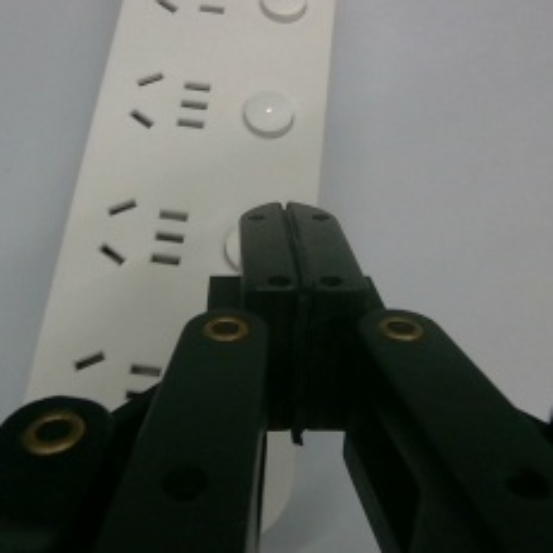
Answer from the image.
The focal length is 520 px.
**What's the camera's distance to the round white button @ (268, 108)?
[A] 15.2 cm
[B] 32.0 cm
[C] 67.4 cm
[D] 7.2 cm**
A

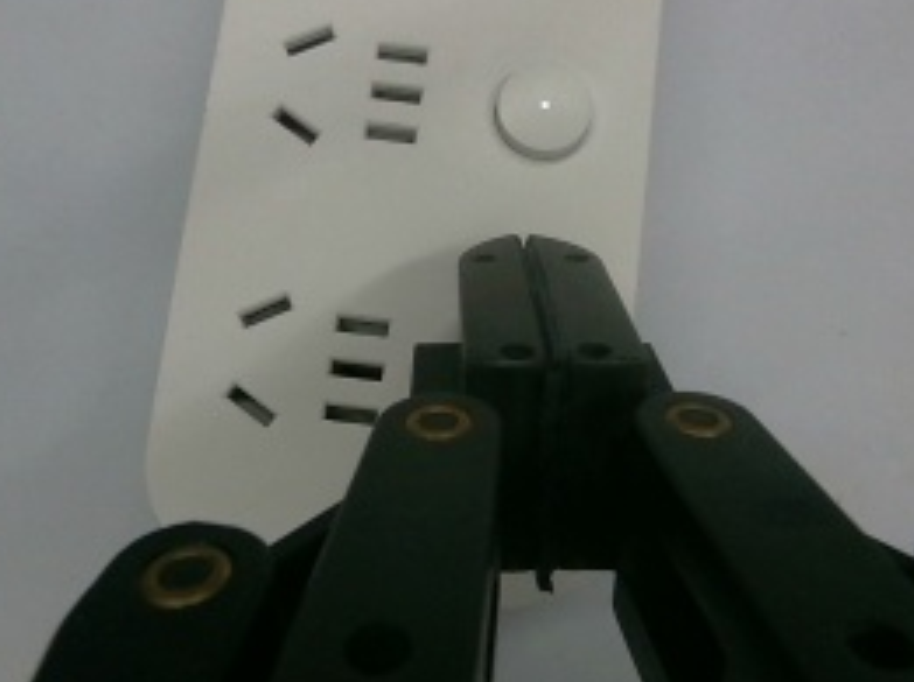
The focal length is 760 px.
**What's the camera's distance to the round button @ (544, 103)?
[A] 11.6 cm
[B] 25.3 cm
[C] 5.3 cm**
A

